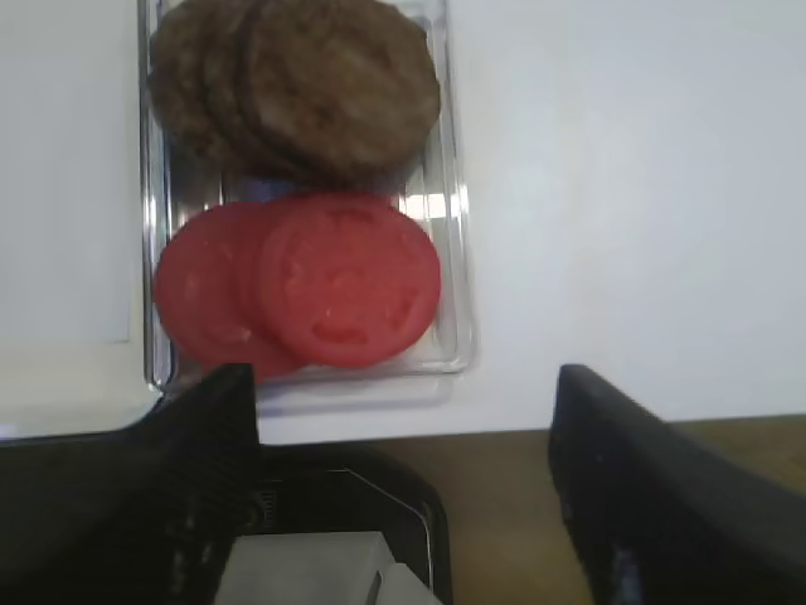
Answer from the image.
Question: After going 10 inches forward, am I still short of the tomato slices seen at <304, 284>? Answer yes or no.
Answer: No.

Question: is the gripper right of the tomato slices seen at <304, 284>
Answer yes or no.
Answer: Yes.

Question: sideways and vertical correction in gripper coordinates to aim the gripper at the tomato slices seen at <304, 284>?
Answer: Left by 1.6 inches, down by 1.1 inches.

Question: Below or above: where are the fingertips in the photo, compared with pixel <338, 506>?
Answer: Above.

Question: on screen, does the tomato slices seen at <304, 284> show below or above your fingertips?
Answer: Above.

